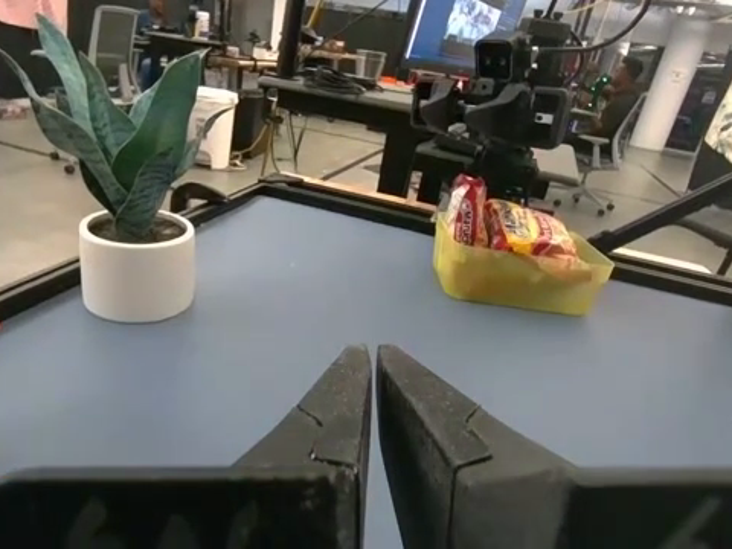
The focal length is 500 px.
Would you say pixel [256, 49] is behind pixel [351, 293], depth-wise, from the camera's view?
Yes.
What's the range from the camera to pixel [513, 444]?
65 millimetres.
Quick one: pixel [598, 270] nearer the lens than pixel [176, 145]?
No.
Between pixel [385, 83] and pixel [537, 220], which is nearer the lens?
Pixel [537, 220].
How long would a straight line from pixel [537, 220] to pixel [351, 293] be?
251 millimetres.
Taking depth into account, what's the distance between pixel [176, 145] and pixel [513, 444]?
379 millimetres.
